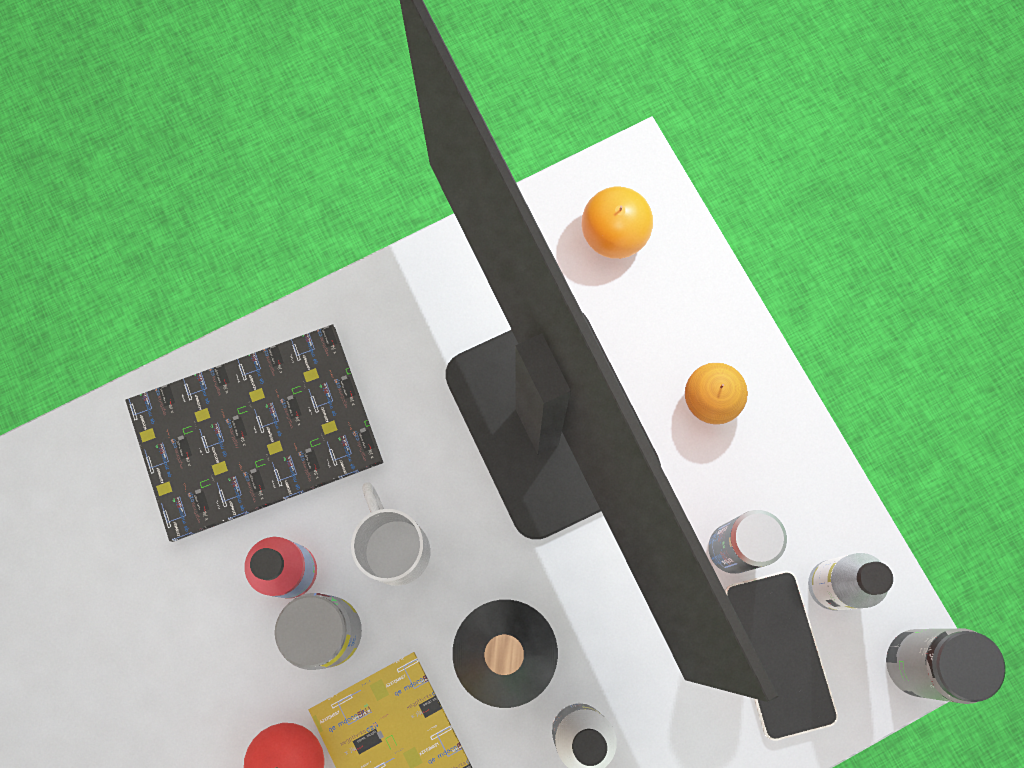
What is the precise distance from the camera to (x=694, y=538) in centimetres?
74.2

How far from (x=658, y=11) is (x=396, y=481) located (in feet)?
3.909

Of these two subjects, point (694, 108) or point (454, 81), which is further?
point (694, 108)

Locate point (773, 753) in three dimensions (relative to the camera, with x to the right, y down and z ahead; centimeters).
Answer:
(26.5, 37.4, 113.3)

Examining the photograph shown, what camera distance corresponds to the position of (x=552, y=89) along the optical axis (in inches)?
77.97

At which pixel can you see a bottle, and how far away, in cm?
[850,582], 105.1 cm

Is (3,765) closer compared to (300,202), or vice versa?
(3,765)

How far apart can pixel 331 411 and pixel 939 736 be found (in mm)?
1138

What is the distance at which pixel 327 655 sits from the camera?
41.52 inches

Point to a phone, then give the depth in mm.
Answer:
[785, 655], 1146 mm

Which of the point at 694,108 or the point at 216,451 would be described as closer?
the point at 216,451

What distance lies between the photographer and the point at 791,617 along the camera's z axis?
3.787 feet

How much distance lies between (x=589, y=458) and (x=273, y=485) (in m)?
0.364

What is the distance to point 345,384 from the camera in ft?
3.955

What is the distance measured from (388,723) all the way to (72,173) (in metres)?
1.261

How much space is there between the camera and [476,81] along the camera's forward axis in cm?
198.4

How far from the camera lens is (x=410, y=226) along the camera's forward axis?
1.925 meters

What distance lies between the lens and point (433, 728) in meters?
1.126

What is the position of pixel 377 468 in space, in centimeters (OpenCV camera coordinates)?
(-14.4, 9.1, 119.8)
